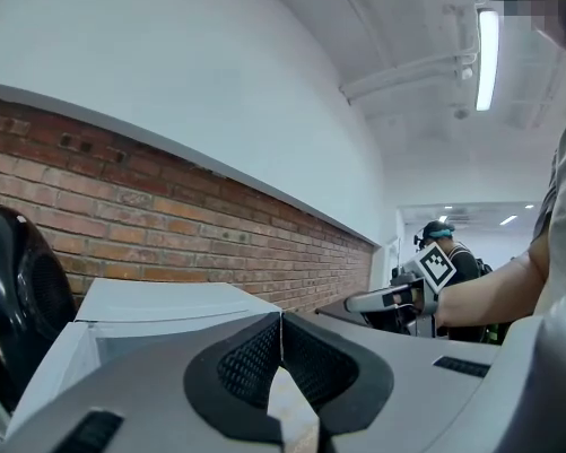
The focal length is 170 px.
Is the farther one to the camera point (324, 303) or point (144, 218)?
point (324, 303)

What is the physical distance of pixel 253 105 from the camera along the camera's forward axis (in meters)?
0.617

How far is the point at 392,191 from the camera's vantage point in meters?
2.610

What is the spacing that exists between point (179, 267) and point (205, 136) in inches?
17.87

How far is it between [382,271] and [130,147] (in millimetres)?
3028

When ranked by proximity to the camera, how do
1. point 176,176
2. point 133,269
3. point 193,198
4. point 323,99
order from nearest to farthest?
1. point 133,269
2. point 176,176
3. point 193,198
4. point 323,99

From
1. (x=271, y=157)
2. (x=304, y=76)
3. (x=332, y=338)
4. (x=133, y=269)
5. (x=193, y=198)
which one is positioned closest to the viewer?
(x=332, y=338)

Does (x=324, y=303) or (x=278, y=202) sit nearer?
(x=278, y=202)

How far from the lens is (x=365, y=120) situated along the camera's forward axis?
2001mm

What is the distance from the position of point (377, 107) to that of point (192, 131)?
239.4 centimetres

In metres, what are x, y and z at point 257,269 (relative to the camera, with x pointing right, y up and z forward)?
(-0.126, -0.210, 0.810)

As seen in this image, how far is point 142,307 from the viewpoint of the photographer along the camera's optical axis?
0.837 ft

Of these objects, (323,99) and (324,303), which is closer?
(323,99)

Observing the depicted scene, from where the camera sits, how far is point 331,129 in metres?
1.155

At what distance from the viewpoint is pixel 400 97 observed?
1559mm

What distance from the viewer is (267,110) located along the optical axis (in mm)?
675

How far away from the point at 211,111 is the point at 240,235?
501 mm

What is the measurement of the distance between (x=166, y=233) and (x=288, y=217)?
2.116 ft

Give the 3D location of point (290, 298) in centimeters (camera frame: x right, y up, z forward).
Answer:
(5.0, -44.7, 100.3)

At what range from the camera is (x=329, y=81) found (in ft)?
3.945

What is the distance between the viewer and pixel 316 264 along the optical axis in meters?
1.230

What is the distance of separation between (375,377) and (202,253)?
662 millimetres

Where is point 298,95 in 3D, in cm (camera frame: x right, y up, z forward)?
(9.6, 76.4, 85.5)
